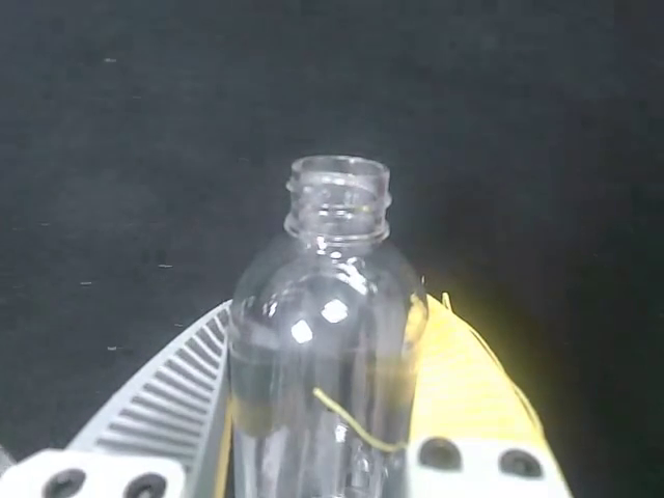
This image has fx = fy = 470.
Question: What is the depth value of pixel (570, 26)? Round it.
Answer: 14 cm or so.

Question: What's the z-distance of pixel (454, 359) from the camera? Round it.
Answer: 10 cm, roughly.

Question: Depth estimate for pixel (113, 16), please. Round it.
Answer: 16 cm or so.

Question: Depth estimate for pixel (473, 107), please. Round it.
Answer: 15 cm from the camera.

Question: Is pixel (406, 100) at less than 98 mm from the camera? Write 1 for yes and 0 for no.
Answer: 0

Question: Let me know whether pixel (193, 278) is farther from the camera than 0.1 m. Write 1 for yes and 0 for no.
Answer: 1

